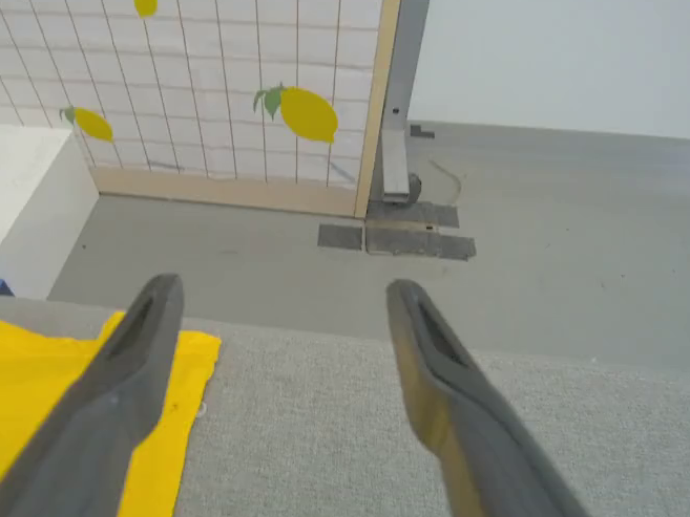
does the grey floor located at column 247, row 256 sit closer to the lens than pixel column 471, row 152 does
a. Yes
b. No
a
